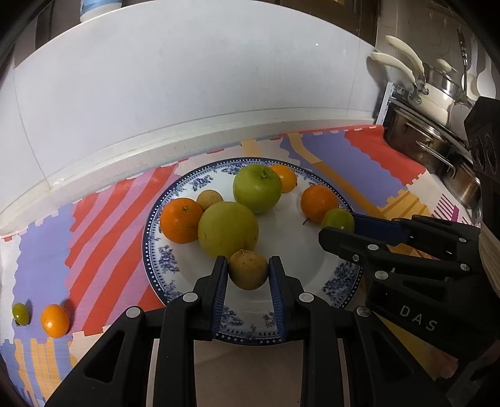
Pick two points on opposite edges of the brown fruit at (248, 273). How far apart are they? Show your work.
Real size ≈ 2.5 cm
Edges: (248, 250), (248, 290)
Size in pixels = 290 - 250 = 40 px
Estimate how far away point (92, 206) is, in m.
0.199
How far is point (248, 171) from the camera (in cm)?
18.0
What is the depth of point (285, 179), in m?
0.210
